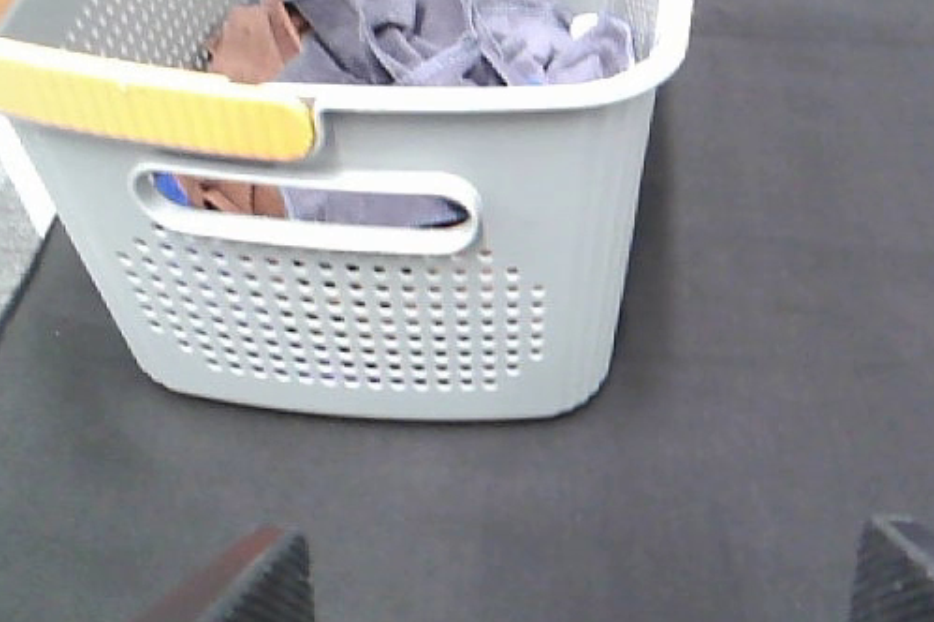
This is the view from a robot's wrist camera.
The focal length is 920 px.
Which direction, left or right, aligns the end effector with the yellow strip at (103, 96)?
Left
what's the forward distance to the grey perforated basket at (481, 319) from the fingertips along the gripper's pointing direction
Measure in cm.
~25.5 cm
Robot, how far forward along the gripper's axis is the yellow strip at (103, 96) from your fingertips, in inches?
~7.8 in
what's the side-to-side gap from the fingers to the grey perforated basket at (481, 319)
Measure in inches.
1.4 in to the left
